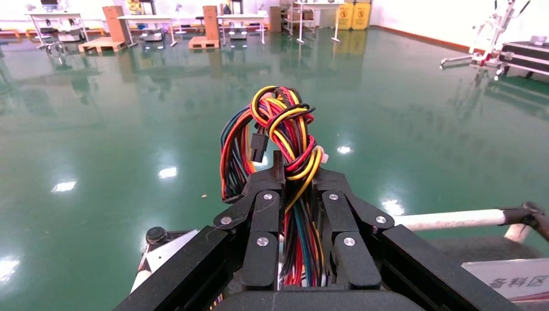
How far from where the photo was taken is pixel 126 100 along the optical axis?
3.292 meters

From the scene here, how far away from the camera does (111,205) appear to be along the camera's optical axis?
1.797 meters

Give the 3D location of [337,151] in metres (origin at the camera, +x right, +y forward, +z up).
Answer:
(0.523, 2.425, 0.053)

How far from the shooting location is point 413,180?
209.4 centimetres

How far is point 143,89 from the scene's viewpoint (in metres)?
3.608

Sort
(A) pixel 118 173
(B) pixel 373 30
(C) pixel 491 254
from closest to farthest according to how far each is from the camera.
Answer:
1. (C) pixel 491 254
2. (A) pixel 118 173
3. (B) pixel 373 30

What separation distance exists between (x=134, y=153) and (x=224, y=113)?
1.043 metres

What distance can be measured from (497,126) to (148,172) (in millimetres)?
3376

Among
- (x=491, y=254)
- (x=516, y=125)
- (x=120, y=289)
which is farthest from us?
(x=516, y=125)

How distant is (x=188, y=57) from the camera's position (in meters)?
4.978

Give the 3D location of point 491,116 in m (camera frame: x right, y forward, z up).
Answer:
(2.389, 3.104, 0.464)

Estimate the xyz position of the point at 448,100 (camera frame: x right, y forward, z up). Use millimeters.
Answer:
(2130, 3476, 719)

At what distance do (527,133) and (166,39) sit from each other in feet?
20.981

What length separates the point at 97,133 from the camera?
2595mm

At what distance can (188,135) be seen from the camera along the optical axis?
2633 mm

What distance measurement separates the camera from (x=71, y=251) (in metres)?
1.484

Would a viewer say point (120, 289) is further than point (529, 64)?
No

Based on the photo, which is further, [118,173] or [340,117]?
[340,117]

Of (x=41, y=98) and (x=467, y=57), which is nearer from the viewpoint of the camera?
(x=41, y=98)

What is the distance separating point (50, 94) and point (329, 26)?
6061mm

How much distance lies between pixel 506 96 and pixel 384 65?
178.8 cm

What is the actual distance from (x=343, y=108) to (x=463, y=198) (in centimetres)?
160.4

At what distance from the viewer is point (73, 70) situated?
13.844ft
